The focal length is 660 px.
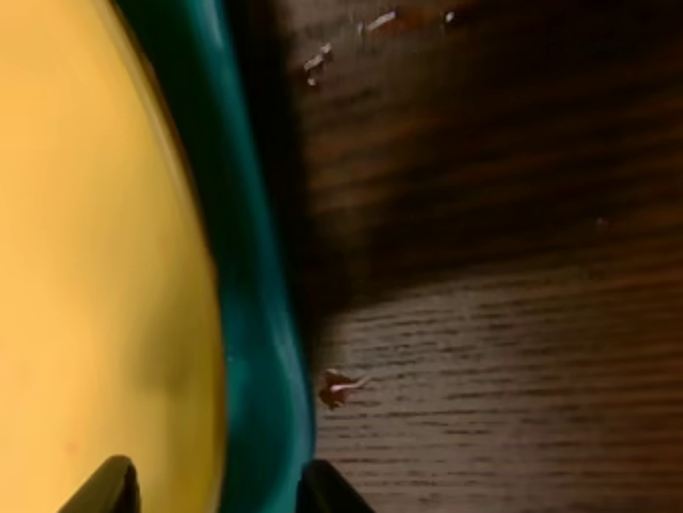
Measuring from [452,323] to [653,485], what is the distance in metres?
0.045

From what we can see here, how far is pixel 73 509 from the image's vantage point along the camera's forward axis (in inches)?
2.78

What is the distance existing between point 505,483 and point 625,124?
6.7cm

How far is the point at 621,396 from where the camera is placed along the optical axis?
0.380 feet

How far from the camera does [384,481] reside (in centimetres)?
13.0

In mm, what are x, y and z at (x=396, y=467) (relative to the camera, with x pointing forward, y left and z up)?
(128, -10, -40)

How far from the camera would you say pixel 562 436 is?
0.120 metres

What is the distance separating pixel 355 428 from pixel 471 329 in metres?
0.030

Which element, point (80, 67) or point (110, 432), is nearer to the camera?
point (80, 67)

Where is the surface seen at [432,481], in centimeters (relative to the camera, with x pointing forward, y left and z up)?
(12.9, -1.6, -4.2)

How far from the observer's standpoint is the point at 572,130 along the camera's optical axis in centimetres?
9.8

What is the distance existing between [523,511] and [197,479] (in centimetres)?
6.1

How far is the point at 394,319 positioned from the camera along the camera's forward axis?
114 millimetres

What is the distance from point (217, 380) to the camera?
0.104 meters

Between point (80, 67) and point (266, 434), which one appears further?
point (266, 434)

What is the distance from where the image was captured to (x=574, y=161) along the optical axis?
100 millimetres

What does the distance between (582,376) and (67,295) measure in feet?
0.281

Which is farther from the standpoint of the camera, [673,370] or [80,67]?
[673,370]

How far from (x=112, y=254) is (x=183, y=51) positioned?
0.112 ft

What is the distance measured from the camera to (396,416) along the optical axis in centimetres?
12.3

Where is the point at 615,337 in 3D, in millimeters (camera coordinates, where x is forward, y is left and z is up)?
(111, -41, -13)
